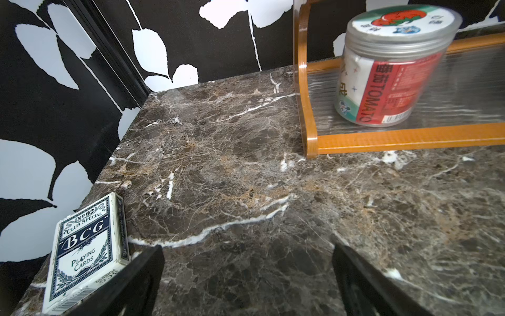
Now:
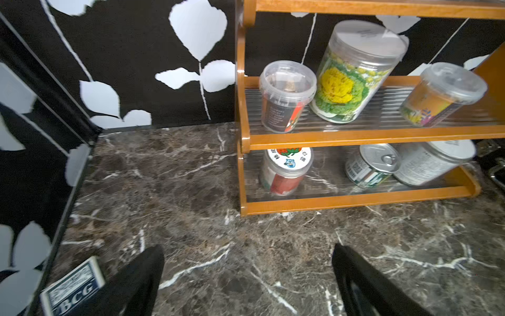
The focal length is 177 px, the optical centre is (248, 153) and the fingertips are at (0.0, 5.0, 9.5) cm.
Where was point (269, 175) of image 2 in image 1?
[358, 77]
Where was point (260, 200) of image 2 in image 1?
[341, 133]
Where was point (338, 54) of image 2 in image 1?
out of view
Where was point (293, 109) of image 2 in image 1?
out of view
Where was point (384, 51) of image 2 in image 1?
out of view
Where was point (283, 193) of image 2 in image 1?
[383, 122]
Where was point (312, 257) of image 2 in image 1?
[475, 234]
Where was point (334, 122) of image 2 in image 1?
out of view
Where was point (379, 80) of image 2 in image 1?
out of view
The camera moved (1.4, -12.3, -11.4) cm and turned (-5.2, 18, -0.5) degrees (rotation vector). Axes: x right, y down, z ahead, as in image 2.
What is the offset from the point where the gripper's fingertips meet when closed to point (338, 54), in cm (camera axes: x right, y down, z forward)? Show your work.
Match in image 1: out of view, so can't triangulate
Estimated depth: about 21.4 cm
Right of the camera: about 10.9 cm
Down from the camera: about -11.2 cm
Offset = (right, down, depth) - fingertips = (10.9, -11.2, 21.4) - (0.0, 5.0, 9.5) = (10.9, -16.2, 11.9) cm
Would the fingertips close on that exact spot? no
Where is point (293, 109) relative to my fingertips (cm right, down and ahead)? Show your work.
Match in image 1: out of view, so can't triangulate
Estimated depth: about 21.5 cm
Right of the camera: about 5.6 cm
Down from the camera: about -5.0 cm
Offset = (right, down, depth) - fingertips = (5.6, -5.0, 21.5) - (0.0, 5.0, 9.5) = (5.6, -10.0, 12.0) cm
Would the fingertips close on that exact spot? no
